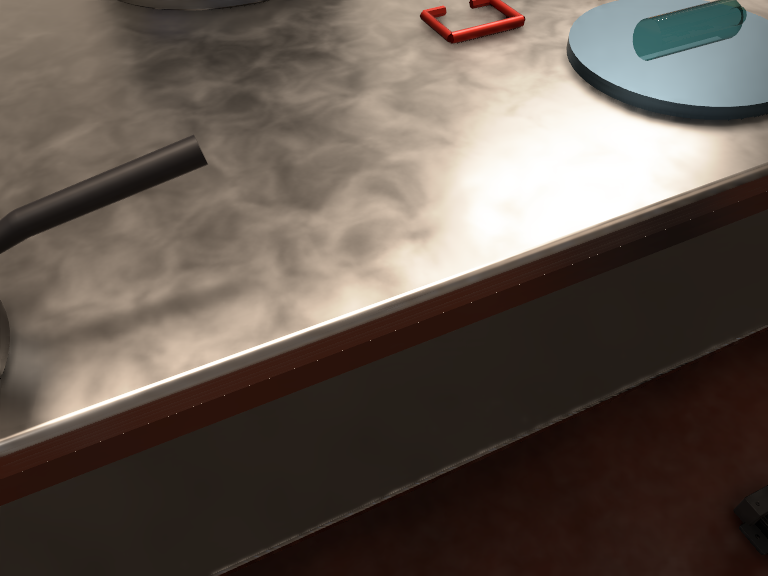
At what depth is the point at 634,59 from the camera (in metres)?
0.689

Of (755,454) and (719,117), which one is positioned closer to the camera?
(719,117)

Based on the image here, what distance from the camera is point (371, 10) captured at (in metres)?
0.824

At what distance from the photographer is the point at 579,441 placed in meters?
1.335

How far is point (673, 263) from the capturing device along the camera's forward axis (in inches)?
47.91

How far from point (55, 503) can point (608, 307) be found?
97.3 centimetres

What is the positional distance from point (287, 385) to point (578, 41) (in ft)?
1.728

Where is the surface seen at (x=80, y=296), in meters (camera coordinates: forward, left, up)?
(0.491, 0.240, -0.007)

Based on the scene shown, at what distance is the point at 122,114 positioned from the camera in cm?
66.8

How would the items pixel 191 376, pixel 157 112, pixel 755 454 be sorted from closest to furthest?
pixel 191 376 → pixel 157 112 → pixel 755 454

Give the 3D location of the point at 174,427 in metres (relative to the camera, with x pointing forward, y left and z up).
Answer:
(0.462, 0.156, -0.104)

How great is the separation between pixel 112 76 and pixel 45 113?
3.61 inches

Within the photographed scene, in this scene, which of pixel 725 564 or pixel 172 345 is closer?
pixel 172 345

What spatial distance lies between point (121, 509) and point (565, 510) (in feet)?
2.701

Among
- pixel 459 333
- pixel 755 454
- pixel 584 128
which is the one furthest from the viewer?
pixel 755 454

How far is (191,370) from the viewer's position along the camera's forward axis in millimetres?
440

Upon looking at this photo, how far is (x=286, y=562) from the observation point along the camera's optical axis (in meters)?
1.182

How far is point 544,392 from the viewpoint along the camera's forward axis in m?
1.027

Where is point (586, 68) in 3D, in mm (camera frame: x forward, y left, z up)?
(681, -223, 241)

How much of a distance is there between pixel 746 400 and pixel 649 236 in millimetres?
1049

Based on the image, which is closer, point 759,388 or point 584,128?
point 584,128

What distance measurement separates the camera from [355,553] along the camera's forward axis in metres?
1.189

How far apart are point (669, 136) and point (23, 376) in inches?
23.85
